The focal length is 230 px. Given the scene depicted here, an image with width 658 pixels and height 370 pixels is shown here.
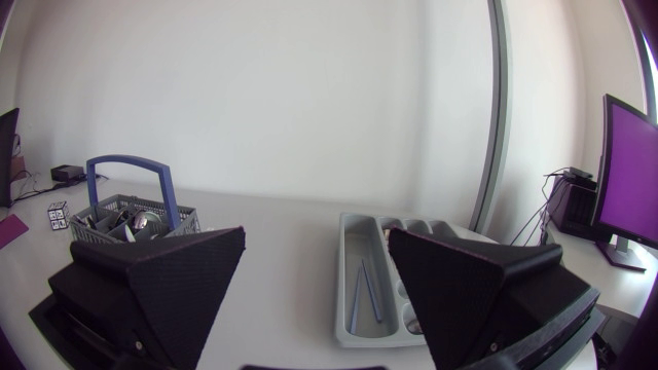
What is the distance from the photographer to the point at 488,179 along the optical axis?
57.4 cm

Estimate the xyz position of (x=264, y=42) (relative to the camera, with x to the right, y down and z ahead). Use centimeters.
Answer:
(-18.3, -43.5, 67.8)

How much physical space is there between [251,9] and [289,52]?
22.7 centimetres

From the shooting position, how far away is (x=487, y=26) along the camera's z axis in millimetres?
652

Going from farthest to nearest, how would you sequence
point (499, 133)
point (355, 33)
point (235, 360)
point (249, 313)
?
point (355, 33)
point (499, 133)
point (249, 313)
point (235, 360)

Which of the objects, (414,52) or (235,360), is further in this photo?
(414,52)

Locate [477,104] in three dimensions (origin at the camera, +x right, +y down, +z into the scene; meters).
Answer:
(0.622, -0.272, 0.742)

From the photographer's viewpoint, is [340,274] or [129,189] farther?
[129,189]

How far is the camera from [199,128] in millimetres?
739

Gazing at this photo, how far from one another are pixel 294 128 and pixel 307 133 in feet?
0.15

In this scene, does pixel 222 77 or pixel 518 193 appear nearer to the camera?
pixel 222 77

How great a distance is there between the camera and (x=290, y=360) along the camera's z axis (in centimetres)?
21.9

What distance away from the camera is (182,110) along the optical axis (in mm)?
718

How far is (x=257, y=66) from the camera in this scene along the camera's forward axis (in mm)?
697

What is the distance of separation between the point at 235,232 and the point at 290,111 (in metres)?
0.68

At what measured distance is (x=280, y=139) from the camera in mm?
760

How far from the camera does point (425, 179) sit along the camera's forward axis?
809 millimetres

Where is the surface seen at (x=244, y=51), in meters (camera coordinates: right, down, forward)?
(-0.254, -0.408, 0.682)

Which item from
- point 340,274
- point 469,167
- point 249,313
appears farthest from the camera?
point 469,167

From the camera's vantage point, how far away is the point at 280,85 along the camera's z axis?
71.7 cm

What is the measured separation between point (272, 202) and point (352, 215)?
11.74 inches

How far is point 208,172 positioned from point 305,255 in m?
0.52

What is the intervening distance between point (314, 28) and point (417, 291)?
79.6cm
